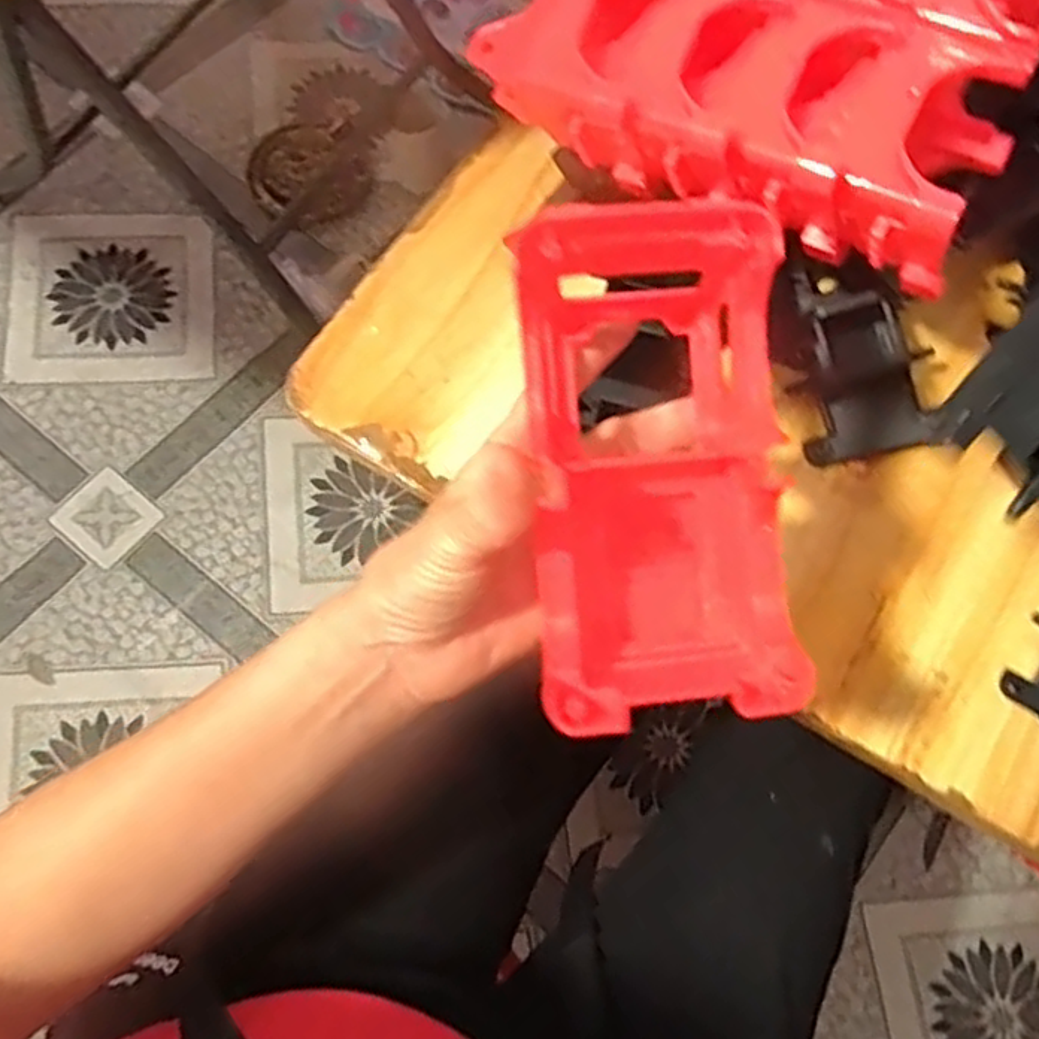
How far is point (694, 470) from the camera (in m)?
0.272
